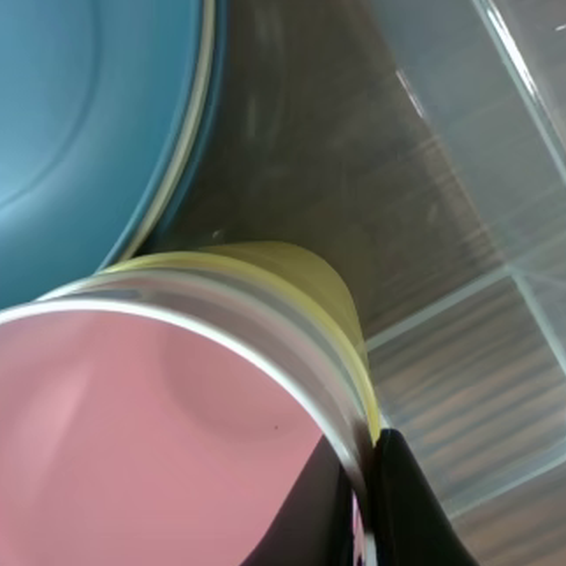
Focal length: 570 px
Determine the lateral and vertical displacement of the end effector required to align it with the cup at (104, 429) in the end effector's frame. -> 0.060 m to the left, 0.023 m down.
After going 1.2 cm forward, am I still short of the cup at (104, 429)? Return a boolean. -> True
